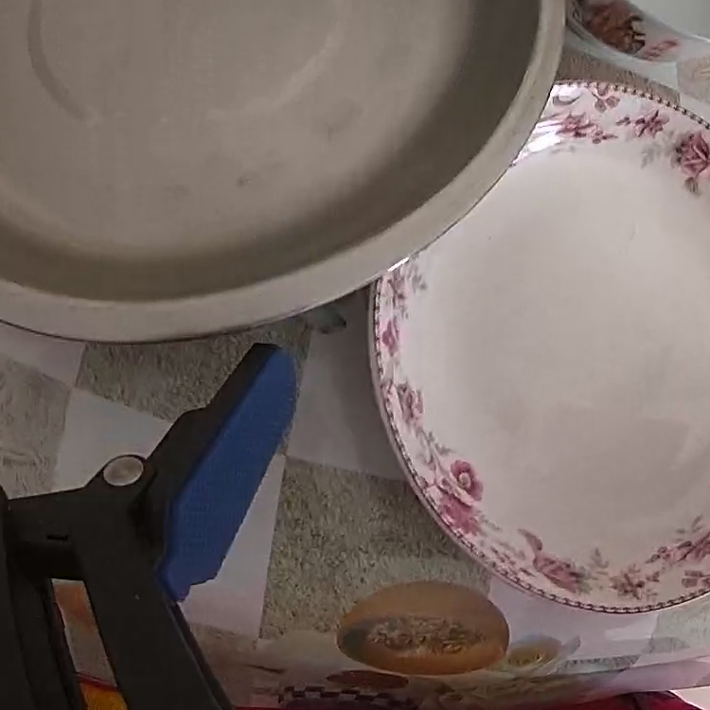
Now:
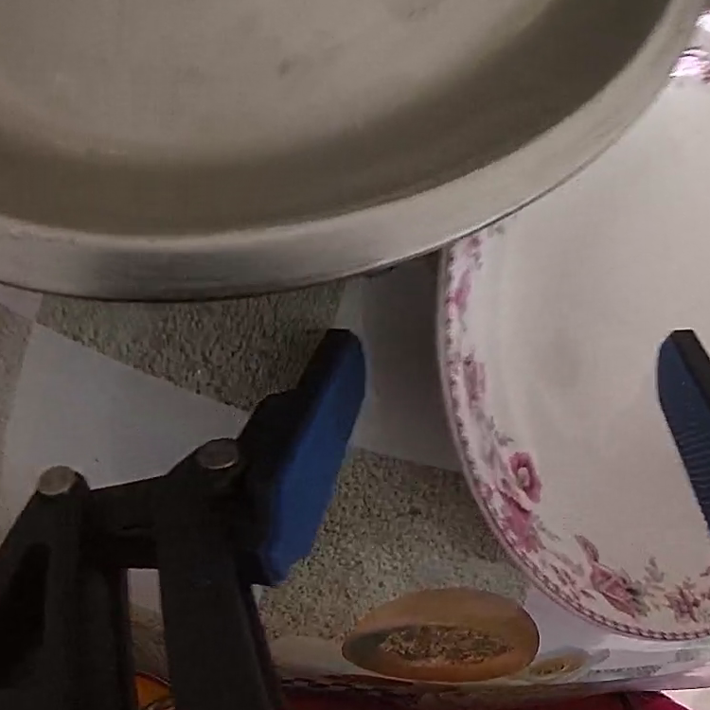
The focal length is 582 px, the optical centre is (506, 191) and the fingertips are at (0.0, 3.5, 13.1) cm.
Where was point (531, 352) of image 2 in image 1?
[463, 377]
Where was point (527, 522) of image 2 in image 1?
[469, 515]
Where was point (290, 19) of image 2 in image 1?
[244, 143]
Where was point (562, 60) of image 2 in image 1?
[442, 149]
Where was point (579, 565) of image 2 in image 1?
[522, 551]
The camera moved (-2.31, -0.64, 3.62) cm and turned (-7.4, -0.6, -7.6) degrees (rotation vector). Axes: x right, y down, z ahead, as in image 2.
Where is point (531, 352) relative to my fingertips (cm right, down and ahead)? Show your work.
Same point in image 1: (463, 377)
Lens distortion: small
With the camera's turn undone = (463, 377) rotated by (7.4, 0.6, 7.6) degrees = (452, 291)
Disparity in x = 452 - 531 = -79 px
Pixels from centre = 452 - 506 = -54 px
Depth = (focal length * move right - pixels from centre * move ahead) / disparity = (582 * (-2.31) - (-54) * 3.62) / (-79) = (-1344.42 - (-195.48)) / (-79) = -1148.94 / (-79) = 14.5 cm
Right of the camera = (x - centre x) * depth / focal length = (531 - 506) * 14.5 / 582 = 0.6 cm
Down from the camera = (y - centre y) * depth / focal length = (352 - 191) * 14.5 / 582 = 4.0 cm
From the fingertips = (right, down, depth) - fingertips = (0.6, 4.0, 14.5) - (0.0, 3.5, 13.1) = (0.6, 0.5, 1.4) cm
Between the fingers? maybe
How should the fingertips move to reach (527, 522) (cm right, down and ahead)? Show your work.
Same point in image 1: (469, 515)
Lens distortion: significant, but it mostly cancels in the depth
With the camera's turn undone = (469, 515) rotated by (7.4, 0.6, 7.6) degrees = (442, 416)
Disparity in y = 416 - 522 = -106 px
Pixels from centre = 416 - 191 = 225 px
Depth = (focal length * move down - pixels from centre * move ahead) / disparity = (582 * (-0.64) - 225 * 3.62) / (-106) = (-372.48 - 814.5) / (-106) = -1186.98 / (-106) = 11.2 cm
Right of the camera: about 0.5 cm
Down from the camera: about 7.2 cm
From the fingertips = (right, down, depth) - fingertips = (0.5, 7.2, 11.2) - (0.0, 3.5, 13.1) = (0.5, 3.7, -1.9) cm
Between the fingers? no
